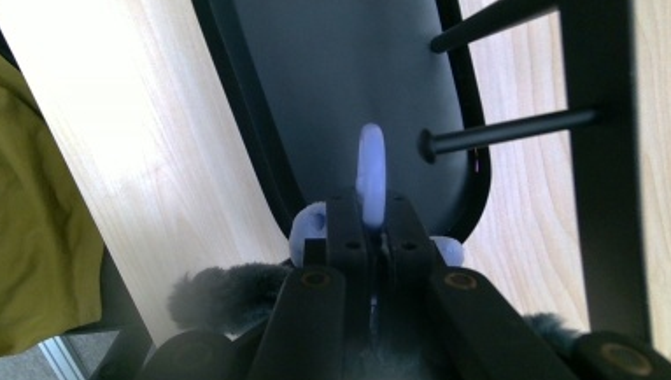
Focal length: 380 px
lens-to-surface at (44, 258) distance - 367 millimeters
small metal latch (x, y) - can't see any small metal latch
the surface at (55, 321) distance to camera - 408 millimeters
rack peg in frame - yes
